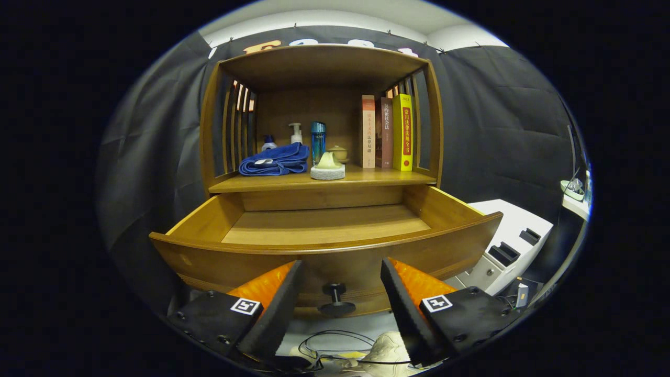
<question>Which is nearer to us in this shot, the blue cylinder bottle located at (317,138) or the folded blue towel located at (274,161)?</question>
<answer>folded blue towel</answer>
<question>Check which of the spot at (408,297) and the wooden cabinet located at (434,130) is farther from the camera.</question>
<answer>wooden cabinet located at (434,130)</answer>
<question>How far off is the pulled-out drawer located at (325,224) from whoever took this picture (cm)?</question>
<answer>39.4</answer>
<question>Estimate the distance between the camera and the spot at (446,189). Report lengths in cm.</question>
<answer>99.7</answer>
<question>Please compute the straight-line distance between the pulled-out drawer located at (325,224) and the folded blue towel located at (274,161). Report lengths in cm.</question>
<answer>22.6</answer>
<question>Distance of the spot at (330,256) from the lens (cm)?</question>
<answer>13.9</answer>
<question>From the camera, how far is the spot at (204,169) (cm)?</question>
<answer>27.9</answer>
